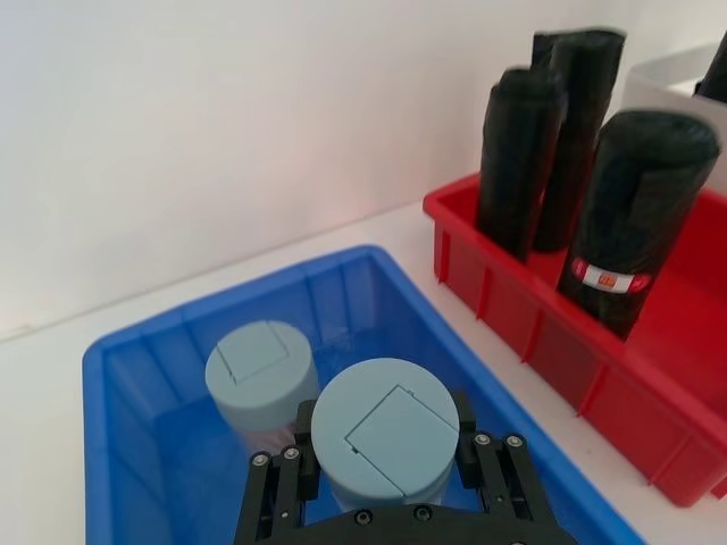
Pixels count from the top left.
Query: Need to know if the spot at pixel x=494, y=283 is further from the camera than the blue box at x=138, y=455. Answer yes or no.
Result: Yes
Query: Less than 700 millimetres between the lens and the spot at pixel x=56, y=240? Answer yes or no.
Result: Yes
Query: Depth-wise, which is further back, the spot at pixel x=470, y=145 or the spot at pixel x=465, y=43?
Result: the spot at pixel x=470, y=145
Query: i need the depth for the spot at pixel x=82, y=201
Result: The spot at pixel x=82, y=201 sits about 302 millimetres away.
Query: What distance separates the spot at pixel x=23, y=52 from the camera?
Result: Looks like 245 millimetres.
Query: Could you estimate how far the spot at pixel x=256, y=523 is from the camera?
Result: It's roughly 140 millimetres from the lens.
